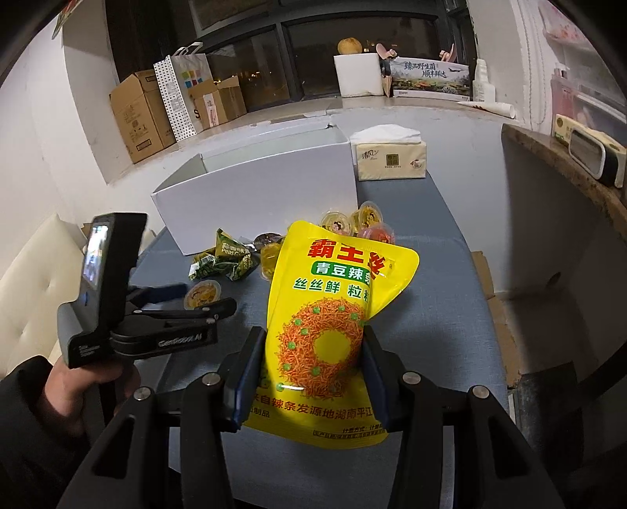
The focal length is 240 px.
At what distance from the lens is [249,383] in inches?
3.14

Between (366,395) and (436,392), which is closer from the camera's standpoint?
(436,392)

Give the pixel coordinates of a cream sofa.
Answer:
(35, 282)

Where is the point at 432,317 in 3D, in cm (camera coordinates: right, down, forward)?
(11.7, 4.5, 20.6)

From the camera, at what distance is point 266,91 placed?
34.72 inches

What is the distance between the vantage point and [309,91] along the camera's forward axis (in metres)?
0.872

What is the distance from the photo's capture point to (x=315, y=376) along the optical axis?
3.80 inches

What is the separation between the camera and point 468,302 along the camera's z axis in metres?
0.206

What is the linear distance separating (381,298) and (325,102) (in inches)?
30.62

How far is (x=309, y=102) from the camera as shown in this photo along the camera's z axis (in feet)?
2.489

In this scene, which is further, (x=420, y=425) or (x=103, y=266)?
(x=103, y=266)

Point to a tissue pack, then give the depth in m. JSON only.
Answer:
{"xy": [392, 160], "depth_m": 0.388}

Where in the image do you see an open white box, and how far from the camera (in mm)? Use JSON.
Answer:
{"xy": [255, 196], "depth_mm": 292}

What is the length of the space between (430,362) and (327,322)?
129 millimetres

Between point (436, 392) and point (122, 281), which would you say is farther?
point (122, 281)

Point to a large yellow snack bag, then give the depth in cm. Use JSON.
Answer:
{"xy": [337, 282], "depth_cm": 11.9}

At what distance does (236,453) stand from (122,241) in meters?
0.181

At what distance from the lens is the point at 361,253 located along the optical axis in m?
0.130

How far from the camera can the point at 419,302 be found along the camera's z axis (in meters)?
0.221

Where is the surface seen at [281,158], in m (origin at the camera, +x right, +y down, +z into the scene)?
(-0.032, -0.131, 0.259)

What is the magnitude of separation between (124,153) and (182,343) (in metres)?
1.101
